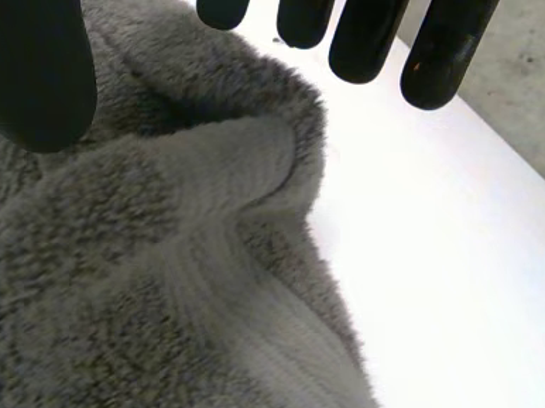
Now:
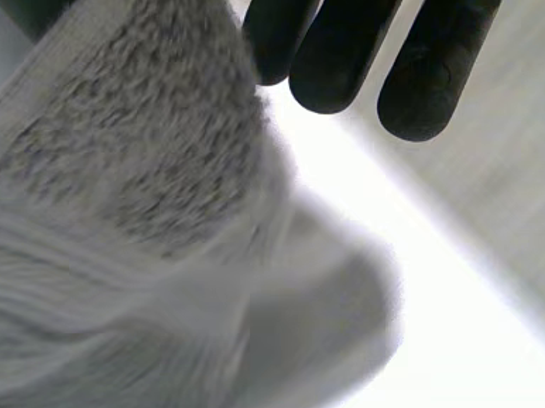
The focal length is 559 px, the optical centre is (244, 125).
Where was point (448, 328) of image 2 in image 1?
[483, 191]
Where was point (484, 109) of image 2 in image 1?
out of view
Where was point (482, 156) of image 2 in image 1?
[516, 30]
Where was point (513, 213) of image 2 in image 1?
out of view
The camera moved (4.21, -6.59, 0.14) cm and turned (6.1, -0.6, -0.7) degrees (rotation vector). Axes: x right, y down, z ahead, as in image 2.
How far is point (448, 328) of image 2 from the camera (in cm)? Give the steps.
In image 1: (483, 191)
Lens distortion: small
Corrected for the turn = (483, 191) rotated by (-6.1, 0.6, 0.7) degrees = (493, 256)
Disparity in y = 256 - 328 = -72 px
Pixels from centre = 256 - 125 = 131 px
Depth = (focal length * move down - pixels from centre * move ahead) / disparity = (559 * (-6.59) - 131 * 0.14) / (-72) = (-3683.81 - 18.34) / (-72) = -3702.15 / (-72) = 51.4 cm
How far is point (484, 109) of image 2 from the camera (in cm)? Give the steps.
In image 1: out of view, so can't triangulate
Depth ~ 58.1 cm
